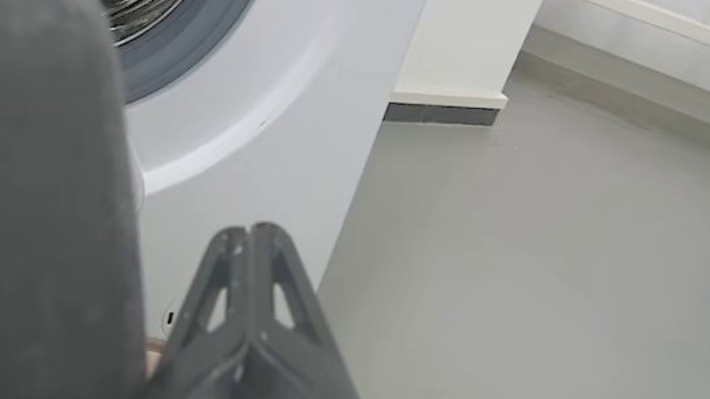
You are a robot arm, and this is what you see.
Of the spot at x=628, y=317 and the spot at x=612, y=192, the one sitting further away is the spot at x=612, y=192.
Between the spot at x=685, y=11 and the spot at x=418, y=373, the one lying at greater depth is the spot at x=685, y=11.
In camera coordinates, the spot at x=135, y=37 has a depth of 0.513 m.
The camera is separated from the spot at x=337, y=81 by 0.558 m.
The spot at x=558, y=59 has a depth from the camera of 1.857 m.
The spot at x=612, y=192 and the spot at x=135, y=37 sit about 1.127 m from each other.
